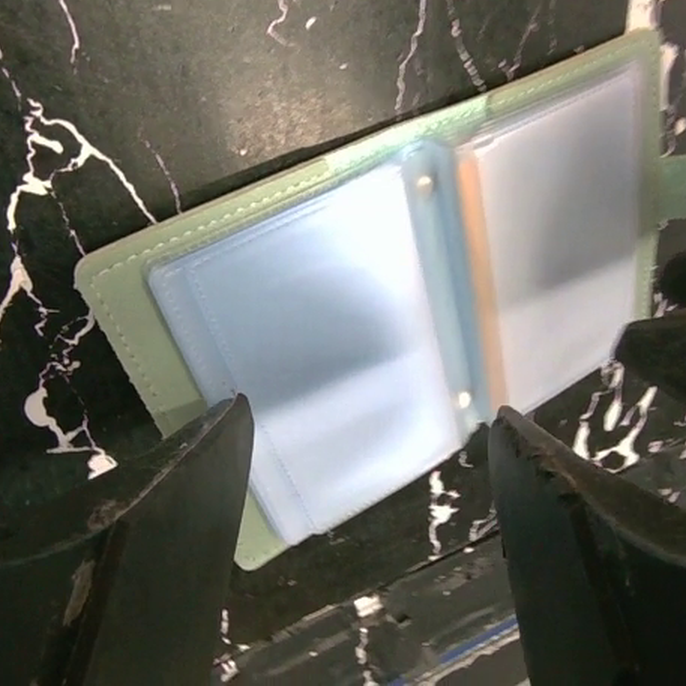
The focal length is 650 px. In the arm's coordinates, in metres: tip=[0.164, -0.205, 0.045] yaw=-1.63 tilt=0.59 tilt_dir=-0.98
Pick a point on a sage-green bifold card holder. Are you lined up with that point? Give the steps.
Sage-green bifold card holder: pixel (403, 288)
Spot straight below the gripper: (319, 356)
Gap right in the image: about 0.025 m
Gap up in the image: about 0.014 m
Image right, in the arm's axes = (cos(yaw), sin(yaw)) = (cos(-1.63), sin(-1.63)) = (-0.059, -0.998)
Image up, in the arm's axes = (-sin(yaw), cos(yaw)) = (0.998, -0.059)
Move = gap right * image right + gap up * image up = 0.025 * (-0.059, -0.998) + 0.014 * (0.998, -0.059) = (0.012, -0.026) m
New position = tip + move = (0.164, -0.205) + (0.012, -0.026) = (0.176, -0.231) m
Distance to move = sqrt(0.012^2 + (-0.026)^2) = 0.029 m
Lined up (within 0.02 m)? 0.029 >= 0.02, so no
